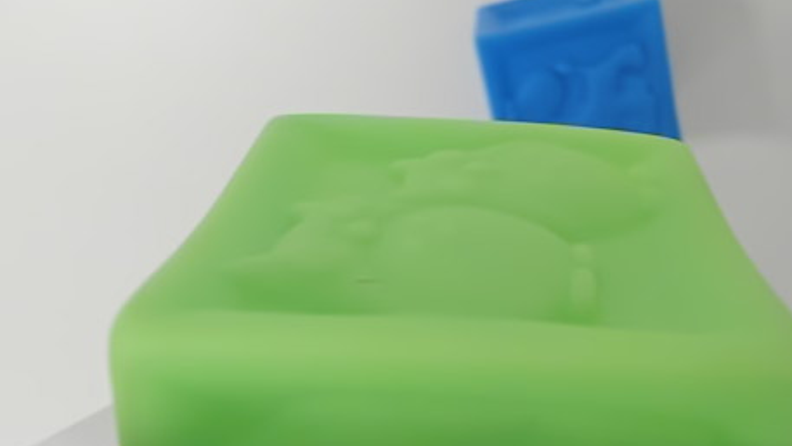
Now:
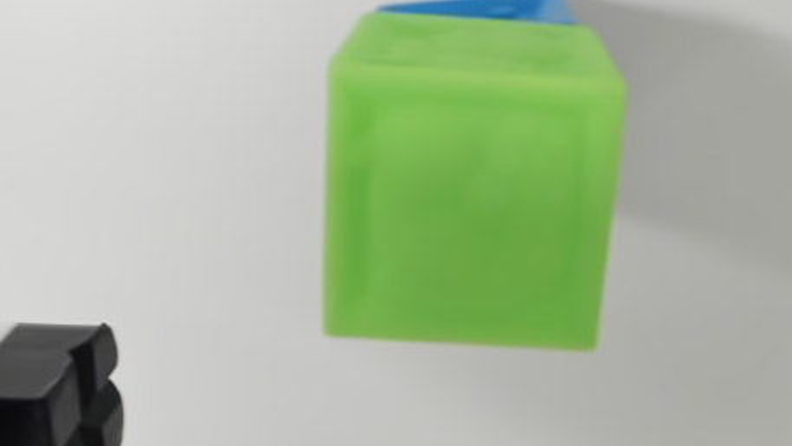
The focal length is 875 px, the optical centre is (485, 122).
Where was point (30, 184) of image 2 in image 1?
[204, 201]
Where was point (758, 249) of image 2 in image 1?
out of view
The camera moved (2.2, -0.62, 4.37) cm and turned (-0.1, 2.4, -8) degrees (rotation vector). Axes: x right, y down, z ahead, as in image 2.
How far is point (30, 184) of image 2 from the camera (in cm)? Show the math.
Same point in image 1: (204, 201)
Lens distortion: small
With the camera's turn undone = (204, 201) rotated by (0.1, -2.4, 8) degrees = (155, 158)
Disparity in x = 155 - 30 = 125 px
Pixels from centre = 155 - 485 = -330 px
Depth = (focal length * move right - pixels from centre * move ahead) / disparity = (875 * 2.2 - (-330) * 4.37) / 125 = (1925 - (-1442.1)) / 125 = 3367.1 / 125 = 26.9 cm
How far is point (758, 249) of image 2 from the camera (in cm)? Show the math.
Same point in image 1: out of view, so can't triangulate
Depth ~ 28.1 cm
